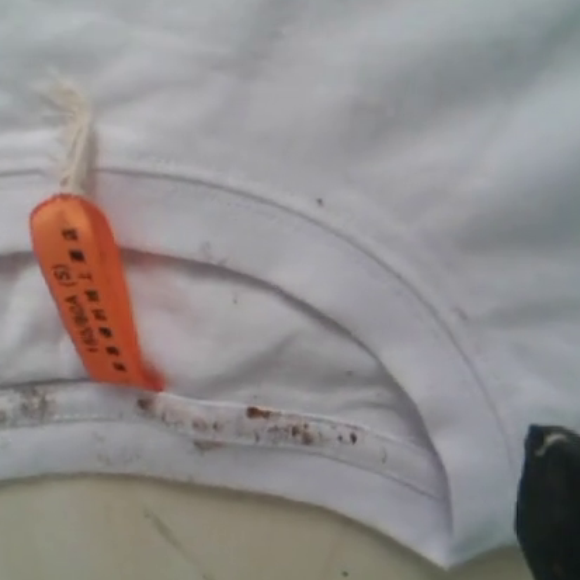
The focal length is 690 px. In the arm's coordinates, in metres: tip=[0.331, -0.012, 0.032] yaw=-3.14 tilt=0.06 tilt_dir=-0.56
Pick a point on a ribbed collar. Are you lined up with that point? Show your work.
Ribbed collar: at (263, 450)
Where the gripper would land: (260, 367)
Gap right in the picture ≈ 0.001 m
Gap up in the picture ≈ -0.022 m
Picture right, in the arm's axes = (cos(yaw), sin(yaw)) = (cos(-3.14), sin(-3.14)) = (-1.000, -0.002)
Picture up, in the arm's axes = (-sin(yaw), cos(yaw)) = (0.002, -1.000)
Move = gap right × picture right + gap up × picture up = 0.001 × (-1.000, -0.002) + (-0.022) × (0.002, -1.000) = (-0.001, 0.022) m
Target = tip + move = (0.331, -0.012) + (-0.001, 0.022) = (0.330, 0.010) m
Distance to move = √((-0.001)² + 0.022²) = 0.022 m
Lined up (within 0.02 m)? 0.022 ≥ 0.02, so no
